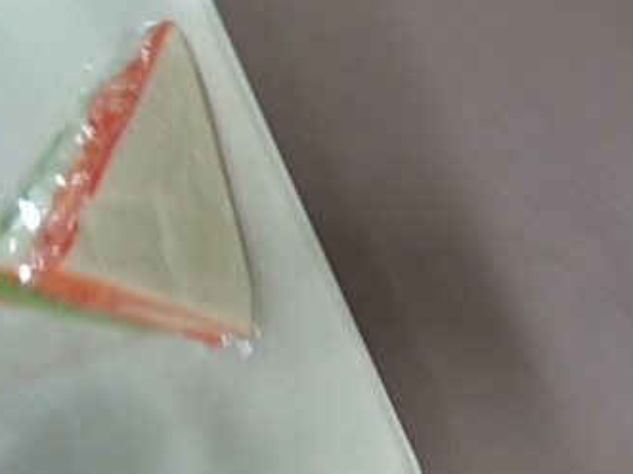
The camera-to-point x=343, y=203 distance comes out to 0.352 m.
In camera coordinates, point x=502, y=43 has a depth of 0.333 m.
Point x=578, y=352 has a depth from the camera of 0.325 m.
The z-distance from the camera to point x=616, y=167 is 0.321 m.
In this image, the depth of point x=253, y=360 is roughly 0.360 m.
